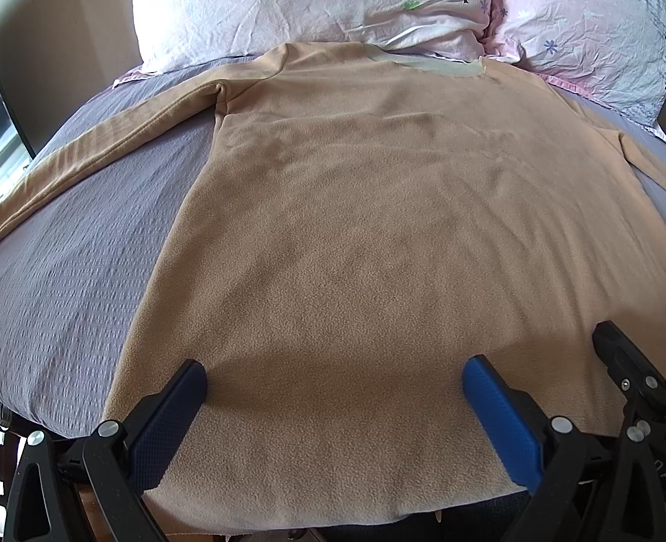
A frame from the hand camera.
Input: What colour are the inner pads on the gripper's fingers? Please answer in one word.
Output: Blue
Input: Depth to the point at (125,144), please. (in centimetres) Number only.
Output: 20.7
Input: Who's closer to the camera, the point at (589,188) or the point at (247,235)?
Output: point at (247,235)
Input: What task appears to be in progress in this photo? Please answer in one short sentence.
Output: A garment laid out on a bed appears to be about to be handled, possibly for folding.
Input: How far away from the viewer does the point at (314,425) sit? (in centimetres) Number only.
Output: 10.3
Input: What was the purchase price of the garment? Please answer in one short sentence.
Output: The price of the garment cannot be determined from the photo.
